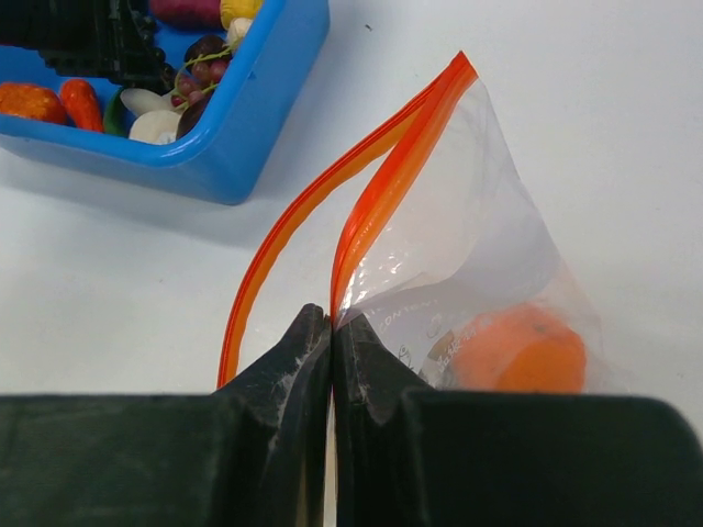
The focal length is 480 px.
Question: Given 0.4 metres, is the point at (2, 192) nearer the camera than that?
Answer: no

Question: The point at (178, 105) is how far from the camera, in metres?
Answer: 0.478 metres

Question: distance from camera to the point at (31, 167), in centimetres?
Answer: 54.6 centimetres

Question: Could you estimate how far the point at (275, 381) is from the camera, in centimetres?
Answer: 8.7 centimetres

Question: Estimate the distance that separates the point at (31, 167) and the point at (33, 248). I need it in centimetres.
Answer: 11.7 centimetres

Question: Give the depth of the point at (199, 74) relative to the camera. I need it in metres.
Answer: 0.468 metres

